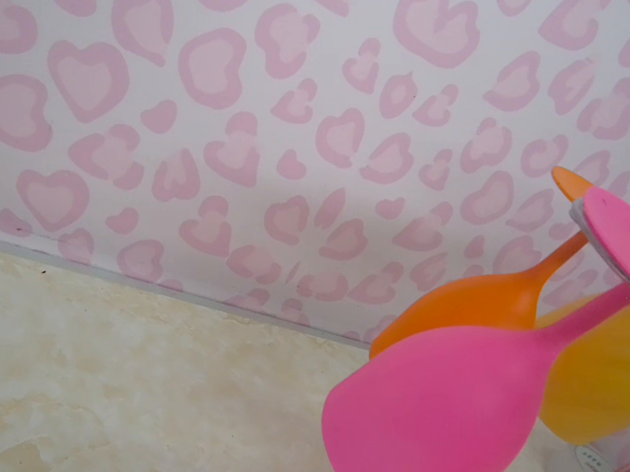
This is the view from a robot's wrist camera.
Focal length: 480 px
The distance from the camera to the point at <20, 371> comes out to 0.38 m.
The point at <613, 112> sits 0.65 m from the camera.
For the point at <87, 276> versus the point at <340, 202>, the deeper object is the point at <340, 202>.
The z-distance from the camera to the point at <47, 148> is 0.47 m.
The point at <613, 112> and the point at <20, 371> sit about 0.71 m from each other.
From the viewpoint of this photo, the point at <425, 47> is 0.54 m away.
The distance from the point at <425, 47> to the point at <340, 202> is 0.18 m.
